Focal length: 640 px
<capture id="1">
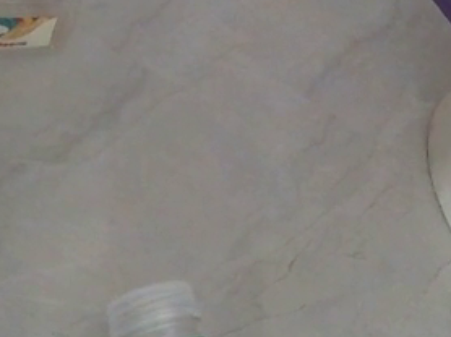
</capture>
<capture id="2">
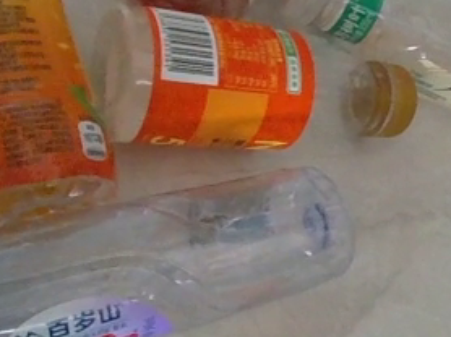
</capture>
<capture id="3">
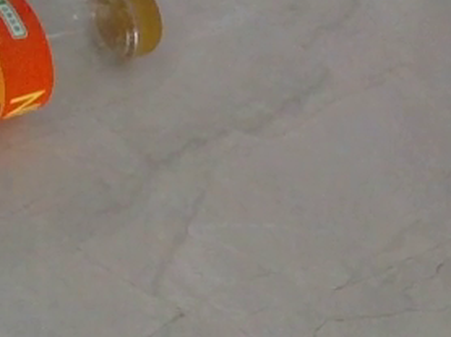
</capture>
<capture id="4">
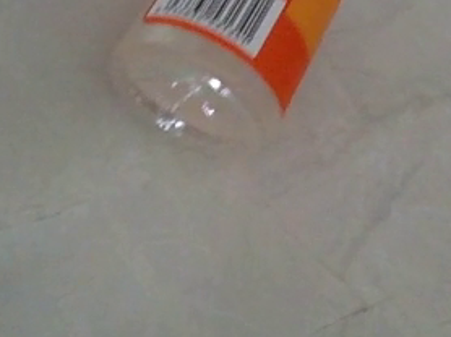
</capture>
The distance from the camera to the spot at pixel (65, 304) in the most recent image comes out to 22.1 centimetres.
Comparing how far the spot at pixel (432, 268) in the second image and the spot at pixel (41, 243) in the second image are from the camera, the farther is the spot at pixel (432, 268) in the second image.
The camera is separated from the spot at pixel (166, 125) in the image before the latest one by 35.8 centimetres.
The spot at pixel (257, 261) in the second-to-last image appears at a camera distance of 34.3 centimetres.
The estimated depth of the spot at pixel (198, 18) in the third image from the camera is 40.2 centimetres.
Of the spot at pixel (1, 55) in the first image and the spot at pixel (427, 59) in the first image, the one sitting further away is the spot at pixel (427, 59) in the first image.
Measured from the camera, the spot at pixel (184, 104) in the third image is 36.9 centimetres away.
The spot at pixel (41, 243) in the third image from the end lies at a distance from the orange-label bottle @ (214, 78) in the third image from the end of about 9.1 centimetres.
